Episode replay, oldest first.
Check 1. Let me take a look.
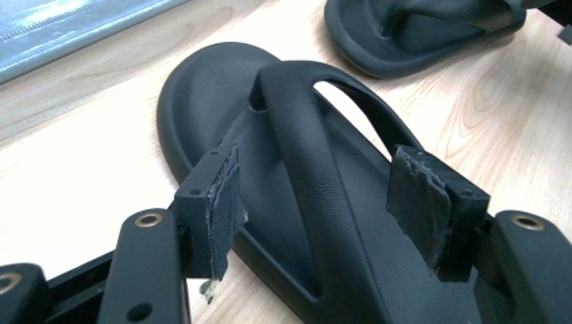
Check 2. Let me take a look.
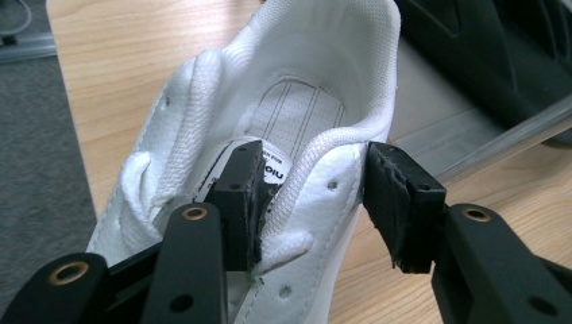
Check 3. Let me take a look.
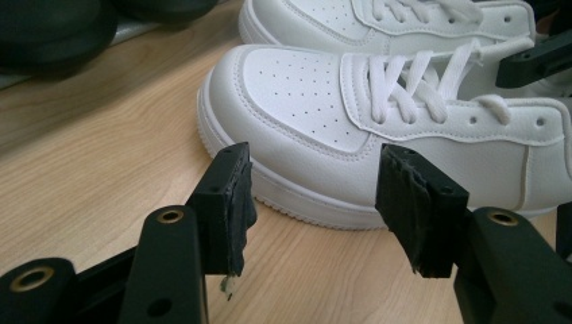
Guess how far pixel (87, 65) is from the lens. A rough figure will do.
0.19 metres

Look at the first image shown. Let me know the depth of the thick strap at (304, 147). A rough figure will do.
0.14 metres

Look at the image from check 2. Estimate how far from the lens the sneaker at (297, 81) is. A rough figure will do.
0.16 metres

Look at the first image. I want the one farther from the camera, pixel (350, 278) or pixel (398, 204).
pixel (350, 278)

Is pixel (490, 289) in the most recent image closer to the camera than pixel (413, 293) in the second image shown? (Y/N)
Y

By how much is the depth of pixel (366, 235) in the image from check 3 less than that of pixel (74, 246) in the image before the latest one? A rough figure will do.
0.53 metres

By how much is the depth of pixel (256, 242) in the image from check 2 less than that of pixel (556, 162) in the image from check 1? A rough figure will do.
0.18 metres

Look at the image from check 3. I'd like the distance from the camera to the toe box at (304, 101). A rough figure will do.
0.16 metres

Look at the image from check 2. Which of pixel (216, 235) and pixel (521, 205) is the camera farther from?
pixel (521, 205)

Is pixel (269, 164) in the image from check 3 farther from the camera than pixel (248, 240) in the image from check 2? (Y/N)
Y

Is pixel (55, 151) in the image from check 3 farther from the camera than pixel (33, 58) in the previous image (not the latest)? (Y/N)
N

